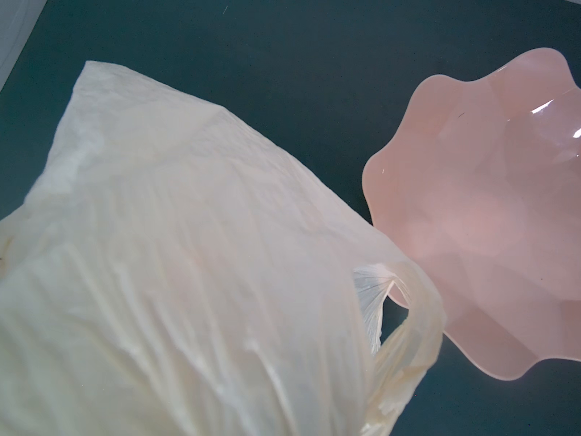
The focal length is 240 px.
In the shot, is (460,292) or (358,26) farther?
(358,26)

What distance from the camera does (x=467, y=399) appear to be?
24.0cm

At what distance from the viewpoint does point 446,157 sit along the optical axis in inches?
9.82

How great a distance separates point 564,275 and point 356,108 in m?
0.259

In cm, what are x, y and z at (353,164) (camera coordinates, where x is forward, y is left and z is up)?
(29.0, -7.7, 6.1)

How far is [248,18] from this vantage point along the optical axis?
349 mm

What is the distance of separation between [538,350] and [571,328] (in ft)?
0.117

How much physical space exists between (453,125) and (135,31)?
0.485 m

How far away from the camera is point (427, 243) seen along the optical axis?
24.8cm

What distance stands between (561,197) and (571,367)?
15.2 centimetres

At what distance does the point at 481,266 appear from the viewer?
23.9 centimetres

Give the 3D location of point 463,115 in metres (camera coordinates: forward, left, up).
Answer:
(0.232, -0.173, 0.096)

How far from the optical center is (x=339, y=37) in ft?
1.021

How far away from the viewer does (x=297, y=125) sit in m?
0.313

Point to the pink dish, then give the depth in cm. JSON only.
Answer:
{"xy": [512, 207], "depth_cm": 23.9}

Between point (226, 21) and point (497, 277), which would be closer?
point (497, 277)

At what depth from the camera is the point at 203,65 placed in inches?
14.16

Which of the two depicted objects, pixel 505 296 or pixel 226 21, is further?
pixel 226 21
